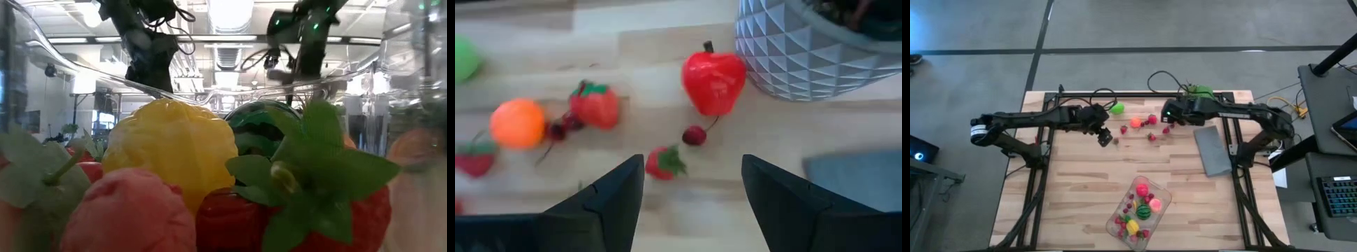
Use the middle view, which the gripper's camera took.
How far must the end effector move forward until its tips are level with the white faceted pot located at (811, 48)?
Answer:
0.033 m.
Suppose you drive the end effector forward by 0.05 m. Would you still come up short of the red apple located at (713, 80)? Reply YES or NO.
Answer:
YES.
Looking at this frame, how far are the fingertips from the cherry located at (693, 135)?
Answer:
0.114 m.
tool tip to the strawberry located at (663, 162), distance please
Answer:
0.106 m.
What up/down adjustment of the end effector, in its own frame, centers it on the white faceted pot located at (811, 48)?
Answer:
Up: 0.051 m.
